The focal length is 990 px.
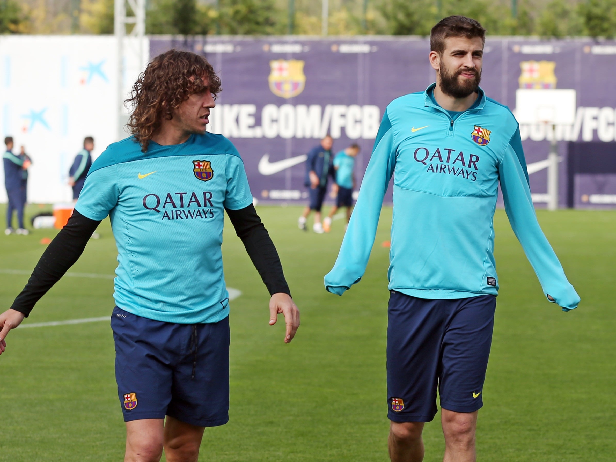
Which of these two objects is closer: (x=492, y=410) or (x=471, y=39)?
(x=471, y=39)

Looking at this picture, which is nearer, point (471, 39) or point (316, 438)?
point (471, 39)

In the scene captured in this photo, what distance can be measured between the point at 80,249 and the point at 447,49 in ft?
5.56

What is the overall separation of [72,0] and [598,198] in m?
22.4

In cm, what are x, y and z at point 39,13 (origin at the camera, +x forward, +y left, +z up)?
(6424, 1723, 1396)

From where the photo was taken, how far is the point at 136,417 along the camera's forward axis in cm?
365

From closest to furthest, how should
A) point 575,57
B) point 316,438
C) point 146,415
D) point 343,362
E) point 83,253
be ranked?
point 146,415 < point 316,438 < point 343,362 < point 83,253 < point 575,57

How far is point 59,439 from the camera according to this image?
5.50 metres

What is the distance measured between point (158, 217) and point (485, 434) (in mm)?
2776

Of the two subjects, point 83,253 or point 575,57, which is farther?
point 575,57

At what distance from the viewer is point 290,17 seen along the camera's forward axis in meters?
34.6

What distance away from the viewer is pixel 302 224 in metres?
21.0

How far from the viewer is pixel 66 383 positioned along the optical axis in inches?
269

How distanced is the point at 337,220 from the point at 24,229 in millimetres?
7954

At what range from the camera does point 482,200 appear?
4.09 meters

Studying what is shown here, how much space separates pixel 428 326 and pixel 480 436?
1732 mm

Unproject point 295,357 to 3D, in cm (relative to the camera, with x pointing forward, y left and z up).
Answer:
(775, 10, -99)

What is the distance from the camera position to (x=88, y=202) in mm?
3715

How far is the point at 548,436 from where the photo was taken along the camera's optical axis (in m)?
5.52

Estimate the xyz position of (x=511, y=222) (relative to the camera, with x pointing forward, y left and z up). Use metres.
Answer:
(4.31, -0.89, 0.04)

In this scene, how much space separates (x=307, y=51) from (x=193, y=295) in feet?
92.7

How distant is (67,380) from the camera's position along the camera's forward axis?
22.7ft

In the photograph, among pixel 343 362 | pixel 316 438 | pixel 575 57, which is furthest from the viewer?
pixel 575 57
